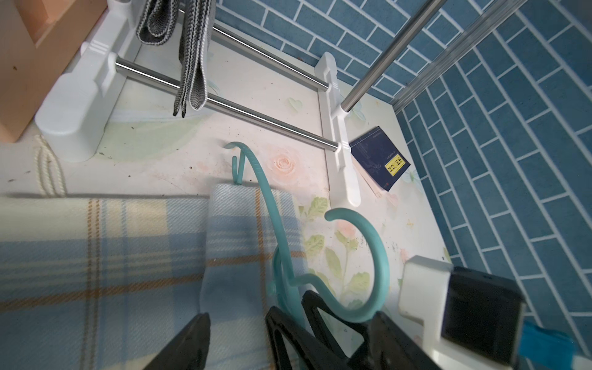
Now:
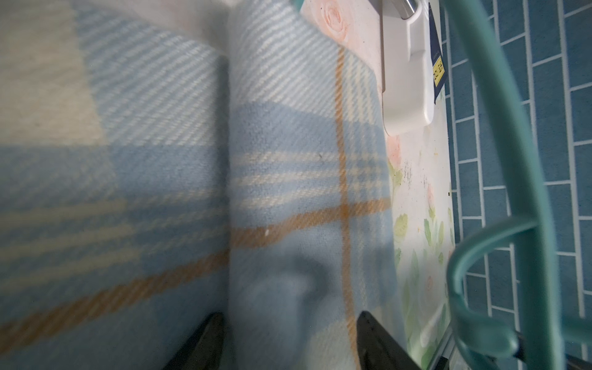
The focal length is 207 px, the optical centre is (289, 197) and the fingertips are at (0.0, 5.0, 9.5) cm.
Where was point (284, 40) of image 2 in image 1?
[226, 195]
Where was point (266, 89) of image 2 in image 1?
[217, 211]
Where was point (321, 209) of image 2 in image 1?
[247, 255]
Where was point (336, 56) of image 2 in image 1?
[255, 192]
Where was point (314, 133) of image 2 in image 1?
[242, 223]
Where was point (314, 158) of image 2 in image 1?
[243, 233]
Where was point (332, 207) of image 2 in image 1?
[254, 254]
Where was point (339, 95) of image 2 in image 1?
[258, 206]
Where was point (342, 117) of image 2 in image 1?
[260, 215]
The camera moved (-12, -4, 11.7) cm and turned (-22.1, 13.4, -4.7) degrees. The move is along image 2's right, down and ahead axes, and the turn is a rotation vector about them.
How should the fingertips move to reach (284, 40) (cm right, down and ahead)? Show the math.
In image 1: (226, 195)
Lens distortion: small
Without the rotation = (226, 195) rotated by (22.1, -13.4, 4.7) degrees = (162, 96)
Parallax in x = 162 - 284 = -122 px
Pixels from centre = 162 - 289 = -127 px
Depth = (focal length × move right - pixels from centre × move ahead) / parallax = (207 × (-12) - (-127) × 11.7) / (-122) = (-2484 - (-1485.9)) / (-122) = -998.1 / (-122) = 8.2 cm
Right of the camera ≈ -0.2 cm
Down from the camera ≈ -5.9 cm
From the fingertips = (right, down, depth) - fingertips = (-0.2, -5.9, 8.2) - (0.0, 5.0, 9.5) = (-0.2, -10.9, -1.3) cm
Between the fingers? no
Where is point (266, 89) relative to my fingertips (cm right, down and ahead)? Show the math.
In image 1: (217, 211)
Lens distortion: small
Without the rotation = (217, 211) rotated by (22.1, -13.4, 4.7) degrees = (152, 115)
Parallax in x = 152 - 266 = -114 px
Pixels from centre = 152 - 289 = -137 px
Depth = (focal length × move right - pixels from centre × move ahead) / parallax = (207 × (-12) - (-137) × 11.7) / (-114) = (-2484 - (-1602.9)) / (-114) = -881.1 / (-114) = 7.7 cm
Right of the camera ≈ -0.9 cm
Down from the camera ≈ -3.8 cm
From the fingertips = (right, down, depth) - fingertips = (-0.9, -3.8, 7.7) - (0.0, 5.0, 9.5) = (-0.9, -8.8, -1.8) cm
Between the fingers? no
